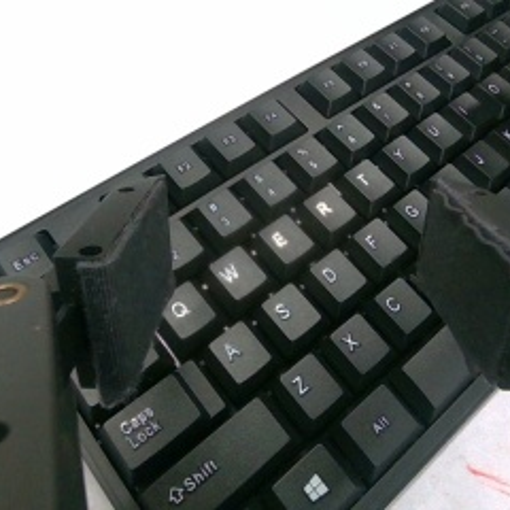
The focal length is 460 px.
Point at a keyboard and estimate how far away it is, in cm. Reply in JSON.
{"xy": [313, 387], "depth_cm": 12.4}
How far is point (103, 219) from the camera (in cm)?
8.7
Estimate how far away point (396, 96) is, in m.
0.179
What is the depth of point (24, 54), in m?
0.198
